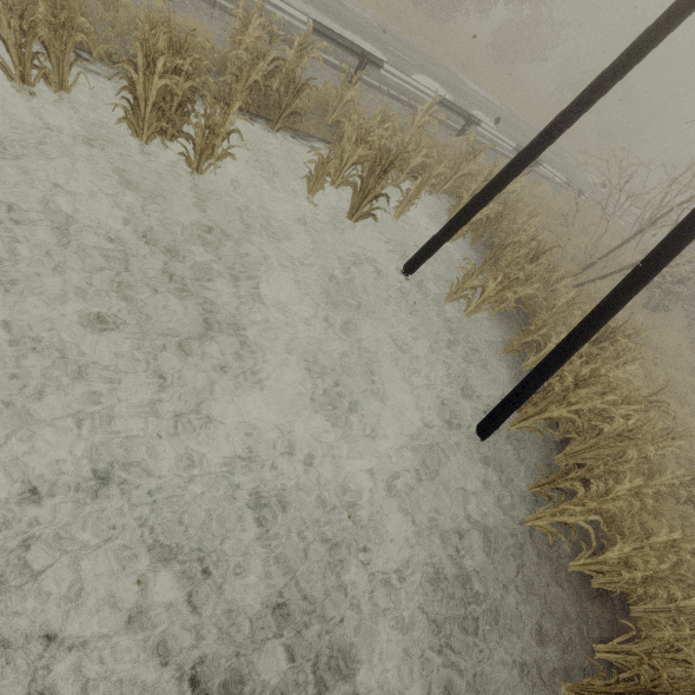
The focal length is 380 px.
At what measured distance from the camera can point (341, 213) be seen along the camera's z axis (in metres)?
8.39

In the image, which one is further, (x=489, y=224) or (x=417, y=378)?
(x=489, y=224)

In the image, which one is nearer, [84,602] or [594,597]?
[84,602]

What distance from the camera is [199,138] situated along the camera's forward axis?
602cm

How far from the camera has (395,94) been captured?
1291cm

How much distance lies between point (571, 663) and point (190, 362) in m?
6.79

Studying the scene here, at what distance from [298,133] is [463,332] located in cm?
601

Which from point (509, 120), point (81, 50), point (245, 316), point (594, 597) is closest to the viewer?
point (245, 316)

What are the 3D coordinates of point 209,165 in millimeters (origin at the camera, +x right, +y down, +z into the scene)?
(-2257, -2971, 6277)

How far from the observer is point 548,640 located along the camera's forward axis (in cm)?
525

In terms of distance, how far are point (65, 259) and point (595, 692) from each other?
8.60 m

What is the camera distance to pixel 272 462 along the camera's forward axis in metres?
4.73

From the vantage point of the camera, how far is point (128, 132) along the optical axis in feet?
21.4

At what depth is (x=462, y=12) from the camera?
24603 mm

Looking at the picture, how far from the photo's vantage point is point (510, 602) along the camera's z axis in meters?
5.28

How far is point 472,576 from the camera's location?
5.22m

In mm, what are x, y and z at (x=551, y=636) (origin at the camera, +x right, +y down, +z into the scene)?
(2956, 4182, 5306)

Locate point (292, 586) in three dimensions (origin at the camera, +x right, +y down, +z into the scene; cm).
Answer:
(-60, 261, 411)

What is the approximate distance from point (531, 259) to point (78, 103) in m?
9.30

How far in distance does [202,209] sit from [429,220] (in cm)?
620

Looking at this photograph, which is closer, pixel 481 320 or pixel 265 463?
pixel 265 463

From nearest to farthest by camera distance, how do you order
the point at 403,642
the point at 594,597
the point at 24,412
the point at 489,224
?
1. the point at 24,412
2. the point at 403,642
3. the point at 594,597
4. the point at 489,224

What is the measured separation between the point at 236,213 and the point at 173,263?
1738 millimetres
